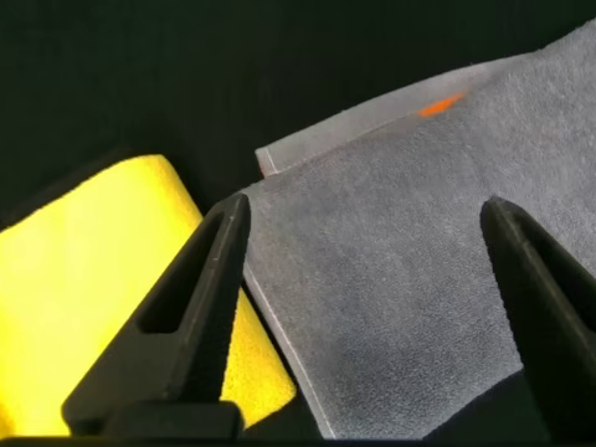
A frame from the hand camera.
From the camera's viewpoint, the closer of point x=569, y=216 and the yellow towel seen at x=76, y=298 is the yellow towel seen at x=76, y=298.
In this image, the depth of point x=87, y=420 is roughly 0.064 meters.
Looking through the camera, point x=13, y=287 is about 0.192 meters away.
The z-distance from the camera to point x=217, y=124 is 0.256 meters.
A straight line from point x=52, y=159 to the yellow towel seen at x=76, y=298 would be 0.101 meters long.
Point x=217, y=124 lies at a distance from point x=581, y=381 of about 0.231 meters.
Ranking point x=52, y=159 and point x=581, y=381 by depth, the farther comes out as point x=52, y=159.
